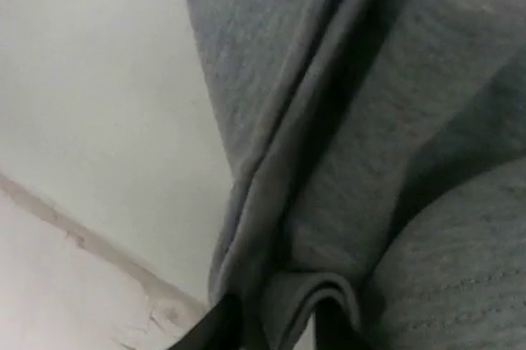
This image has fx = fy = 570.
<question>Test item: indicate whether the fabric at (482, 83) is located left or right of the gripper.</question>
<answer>right</answer>
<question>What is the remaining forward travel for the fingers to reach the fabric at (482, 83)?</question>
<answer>1.4 centimetres</answer>
